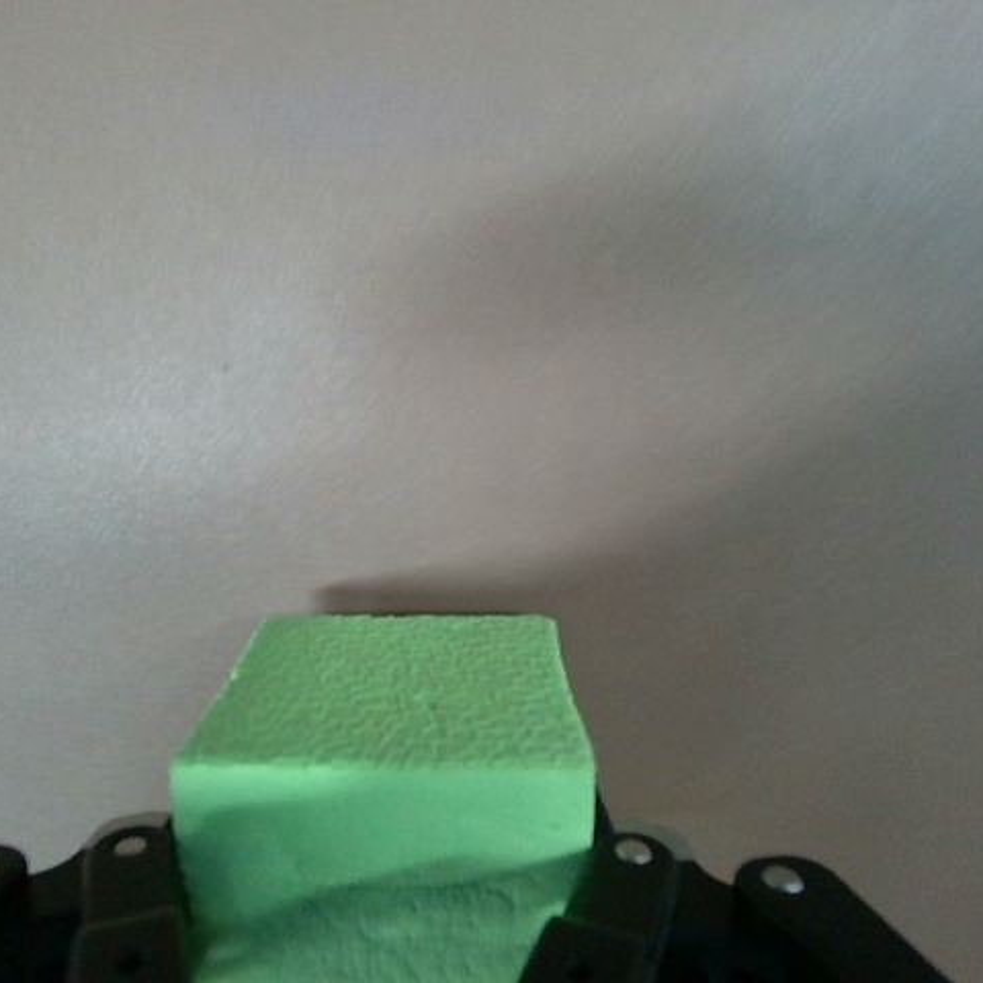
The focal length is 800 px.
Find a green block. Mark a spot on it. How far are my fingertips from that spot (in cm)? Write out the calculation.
Where the fingertips would meet: pixel (403, 800), depth ≈ 16.4 cm
Green block: pixel (386, 783), depth ≈ 11.4 cm
Ahead = object depth - fingertip depth = 11.4 - 16.4 = -5.0 cm
Right of the fingertips ≈ 0.1 cm
Down from the fingertips ≈ -2.2 cm
Straight-line distance = √(ahead² + right² + down²) = √((-5.0)² + 0.1² + (-2.2)²) = 5.5 cm
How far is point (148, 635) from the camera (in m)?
0.186
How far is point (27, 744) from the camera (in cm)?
19.4
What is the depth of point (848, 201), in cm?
15.6
